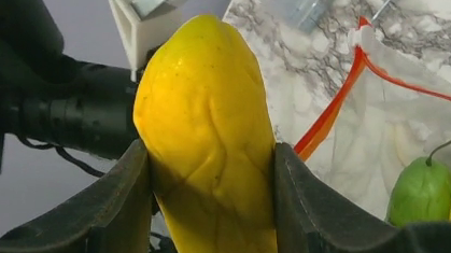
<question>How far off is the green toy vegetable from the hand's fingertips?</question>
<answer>17.9 cm</answer>
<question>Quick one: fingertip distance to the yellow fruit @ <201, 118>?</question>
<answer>3.2 cm</answer>
